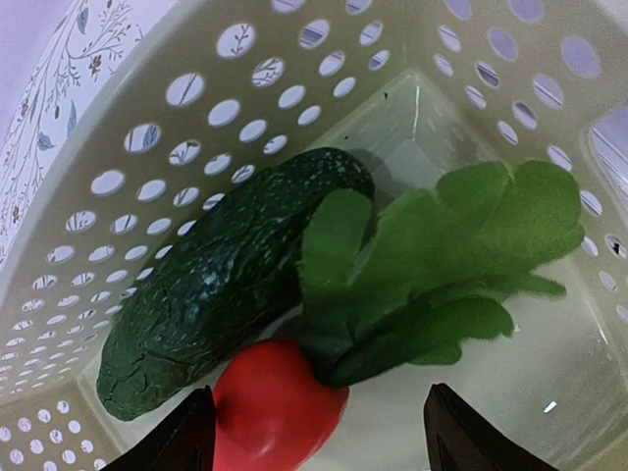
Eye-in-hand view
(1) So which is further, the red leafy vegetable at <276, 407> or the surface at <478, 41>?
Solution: red leafy vegetable at <276, 407>
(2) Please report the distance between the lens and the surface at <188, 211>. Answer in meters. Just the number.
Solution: 0.109
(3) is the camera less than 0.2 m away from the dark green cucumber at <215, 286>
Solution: yes
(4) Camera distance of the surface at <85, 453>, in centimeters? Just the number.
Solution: 14.3
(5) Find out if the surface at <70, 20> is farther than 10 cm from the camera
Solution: yes
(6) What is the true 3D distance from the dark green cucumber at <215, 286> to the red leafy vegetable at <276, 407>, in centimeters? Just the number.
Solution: 4.1
